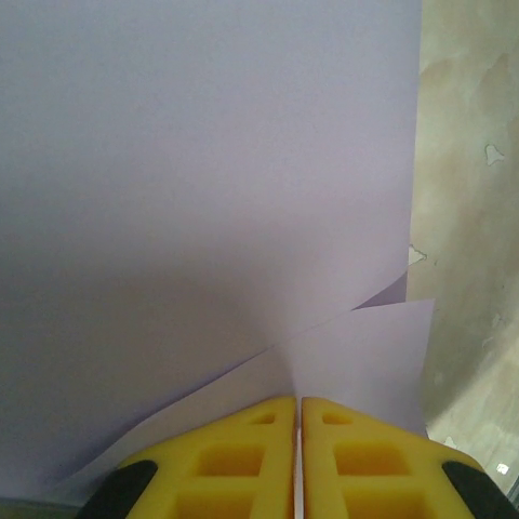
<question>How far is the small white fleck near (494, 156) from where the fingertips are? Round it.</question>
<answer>~11 cm</answer>
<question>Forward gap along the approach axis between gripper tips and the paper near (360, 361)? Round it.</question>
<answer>~2 cm</answer>
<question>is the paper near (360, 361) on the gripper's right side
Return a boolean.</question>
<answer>True</answer>
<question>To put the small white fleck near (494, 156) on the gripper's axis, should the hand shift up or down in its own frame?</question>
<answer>Up</answer>
